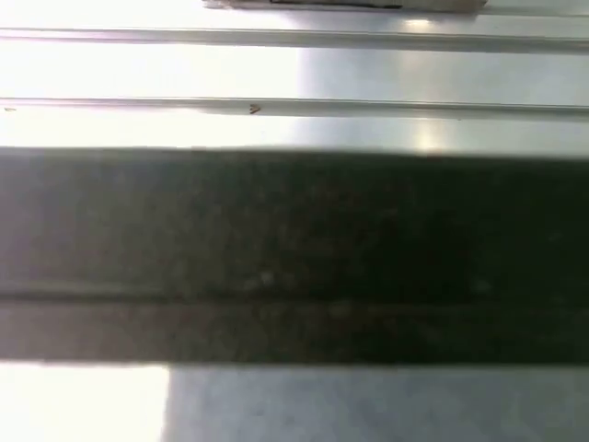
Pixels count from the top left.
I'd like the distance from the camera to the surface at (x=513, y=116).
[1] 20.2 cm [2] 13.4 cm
1
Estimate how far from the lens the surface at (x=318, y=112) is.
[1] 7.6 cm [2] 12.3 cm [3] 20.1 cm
3
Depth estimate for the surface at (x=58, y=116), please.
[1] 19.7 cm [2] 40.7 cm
1
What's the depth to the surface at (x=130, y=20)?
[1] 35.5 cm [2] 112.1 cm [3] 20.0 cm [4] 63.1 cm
3
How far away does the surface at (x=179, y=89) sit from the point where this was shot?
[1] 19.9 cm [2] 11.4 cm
1
